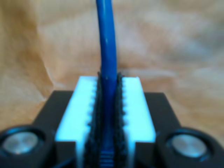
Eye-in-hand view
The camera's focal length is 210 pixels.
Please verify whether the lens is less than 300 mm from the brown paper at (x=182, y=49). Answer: yes
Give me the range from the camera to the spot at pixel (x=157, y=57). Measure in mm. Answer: 160 mm
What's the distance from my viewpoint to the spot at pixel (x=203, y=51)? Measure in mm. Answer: 155 mm
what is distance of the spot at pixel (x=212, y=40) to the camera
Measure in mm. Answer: 153 mm
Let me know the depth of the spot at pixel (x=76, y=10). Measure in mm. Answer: 155 mm
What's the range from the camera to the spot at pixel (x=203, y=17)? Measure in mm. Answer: 150 mm
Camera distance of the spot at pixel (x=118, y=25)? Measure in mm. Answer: 157 mm
